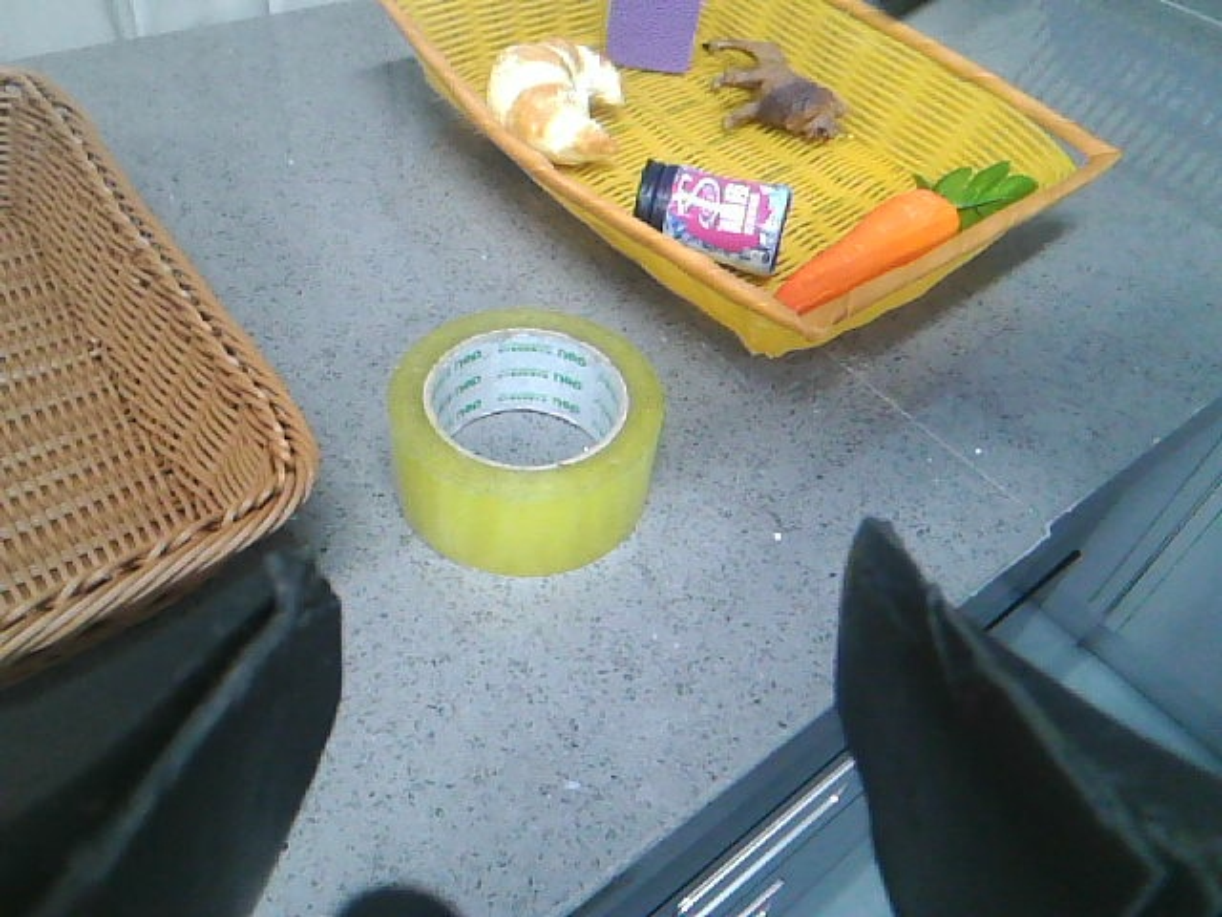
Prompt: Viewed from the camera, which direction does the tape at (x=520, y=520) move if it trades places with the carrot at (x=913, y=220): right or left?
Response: Right

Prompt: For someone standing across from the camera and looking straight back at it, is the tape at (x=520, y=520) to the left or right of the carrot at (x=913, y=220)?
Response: Right

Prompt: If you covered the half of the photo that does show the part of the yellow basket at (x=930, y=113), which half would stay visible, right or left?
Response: Left

